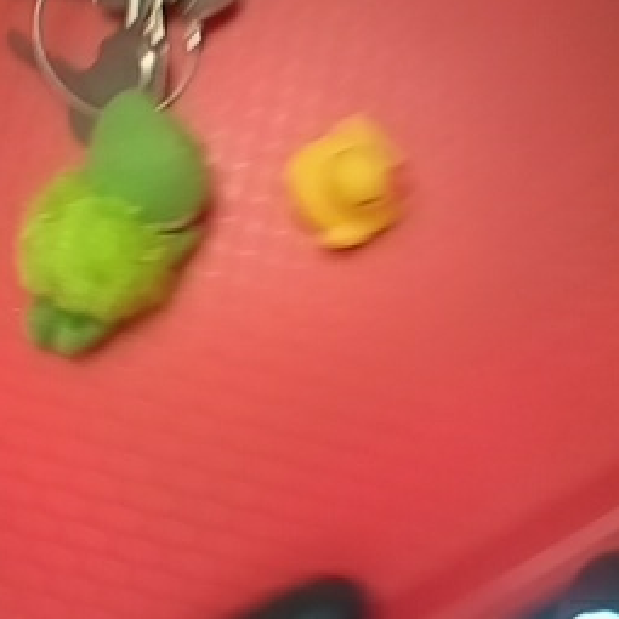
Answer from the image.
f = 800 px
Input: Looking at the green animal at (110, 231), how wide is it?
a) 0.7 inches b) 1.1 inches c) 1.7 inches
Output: c
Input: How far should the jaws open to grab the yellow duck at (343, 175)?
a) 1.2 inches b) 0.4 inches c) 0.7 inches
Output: a
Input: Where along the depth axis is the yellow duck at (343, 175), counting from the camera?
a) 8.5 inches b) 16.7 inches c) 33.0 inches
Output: a
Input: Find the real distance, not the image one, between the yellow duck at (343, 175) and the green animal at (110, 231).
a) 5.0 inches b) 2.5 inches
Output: b
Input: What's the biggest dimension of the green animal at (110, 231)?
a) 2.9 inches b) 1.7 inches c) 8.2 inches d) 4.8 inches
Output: a
